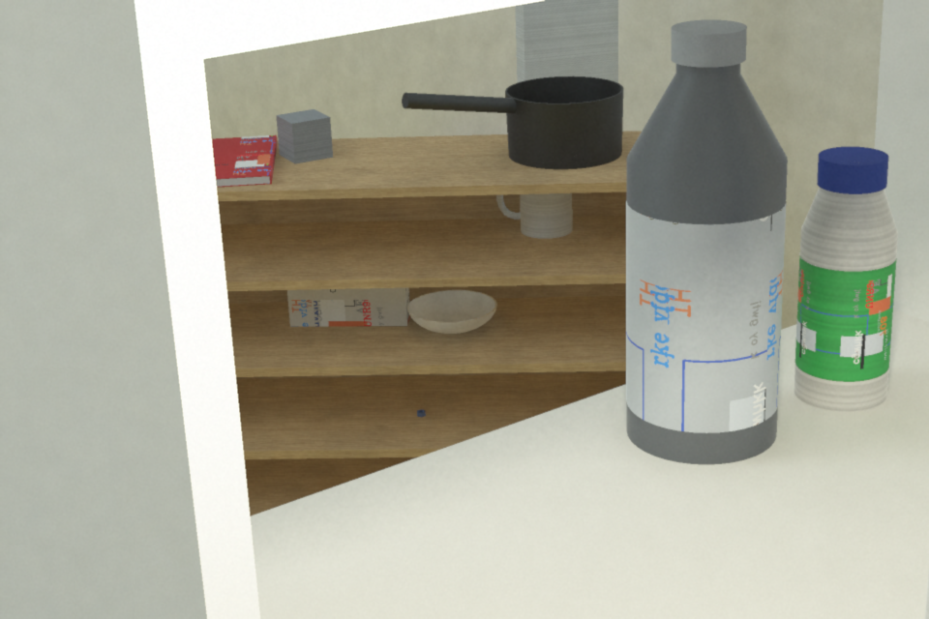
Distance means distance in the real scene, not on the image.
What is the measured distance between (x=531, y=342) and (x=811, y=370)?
5.161 feet

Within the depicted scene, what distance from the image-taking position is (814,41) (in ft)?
9.95

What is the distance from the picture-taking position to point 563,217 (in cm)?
229.0

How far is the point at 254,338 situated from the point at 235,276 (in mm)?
159

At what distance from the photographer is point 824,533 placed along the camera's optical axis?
593 mm

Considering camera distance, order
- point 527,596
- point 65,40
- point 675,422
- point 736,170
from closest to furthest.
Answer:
point 65,40
point 527,596
point 736,170
point 675,422

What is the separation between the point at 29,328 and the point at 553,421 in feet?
1.29

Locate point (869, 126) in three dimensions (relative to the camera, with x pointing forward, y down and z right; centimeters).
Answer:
(299.3, -35.8, 79.1)

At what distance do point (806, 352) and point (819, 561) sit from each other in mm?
143

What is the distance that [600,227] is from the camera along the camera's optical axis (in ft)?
7.64

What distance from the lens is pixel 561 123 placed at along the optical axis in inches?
83.88

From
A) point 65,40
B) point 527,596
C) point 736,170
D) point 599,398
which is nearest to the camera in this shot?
point 65,40

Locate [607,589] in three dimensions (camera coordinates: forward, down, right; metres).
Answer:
(0.562, 0.103, 0.052)

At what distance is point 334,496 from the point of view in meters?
0.64

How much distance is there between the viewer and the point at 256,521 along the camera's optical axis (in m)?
0.62

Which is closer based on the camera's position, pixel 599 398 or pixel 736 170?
pixel 736 170

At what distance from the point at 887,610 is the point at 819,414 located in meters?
0.16

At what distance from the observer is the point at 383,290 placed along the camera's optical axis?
2.33 meters

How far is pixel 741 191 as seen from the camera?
60.7 cm

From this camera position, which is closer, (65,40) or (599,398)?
(65,40)

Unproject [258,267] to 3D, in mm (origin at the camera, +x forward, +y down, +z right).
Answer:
(2223, -61, -298)

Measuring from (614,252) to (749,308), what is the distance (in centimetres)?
160.0

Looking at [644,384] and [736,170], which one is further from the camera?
[644,384]
